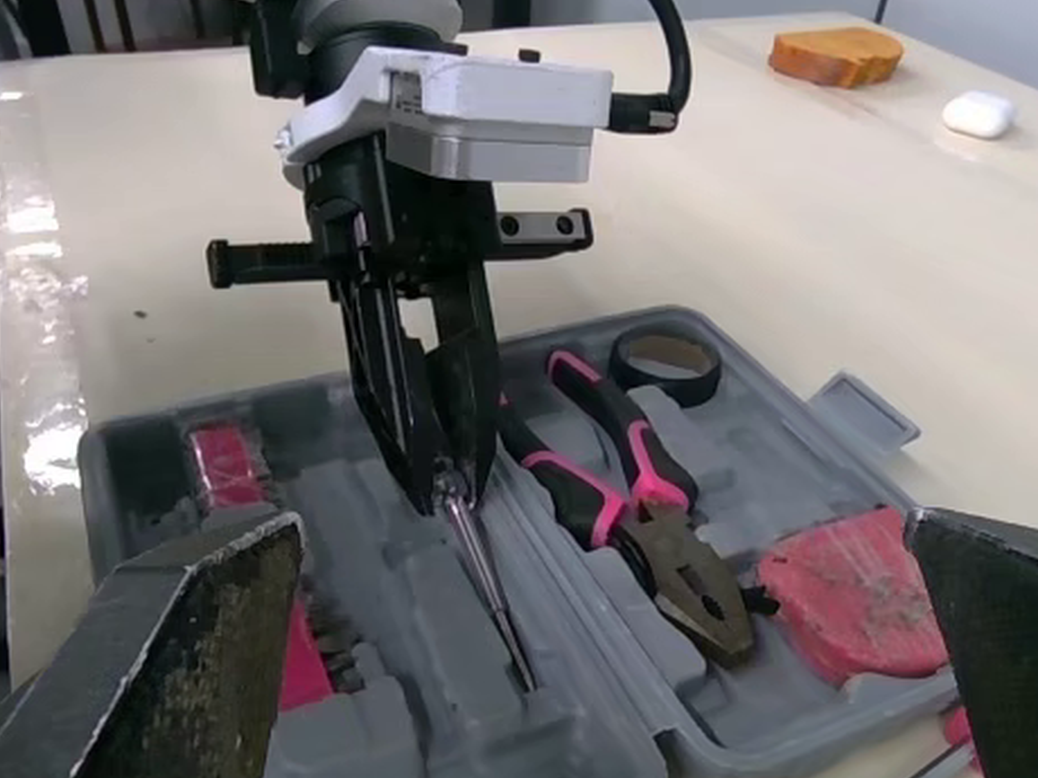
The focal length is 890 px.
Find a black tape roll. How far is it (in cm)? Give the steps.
Location: (673, 346)
Edge pixels: (615, 343), (720, 378)
Apparent span = sqrt((720 - 615)^2 + (378 - 343)^2) = 111 px
Actual span ≈ 4.4 cm
Distance from the camera = focal length * actual span / apparent span = 890 * 4.4 / 111 = 35.3 cm
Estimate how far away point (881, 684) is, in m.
0.240
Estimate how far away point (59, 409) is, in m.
0.339
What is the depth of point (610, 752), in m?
0.227
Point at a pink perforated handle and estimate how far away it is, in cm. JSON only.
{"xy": [660, 481], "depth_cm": 29.2}
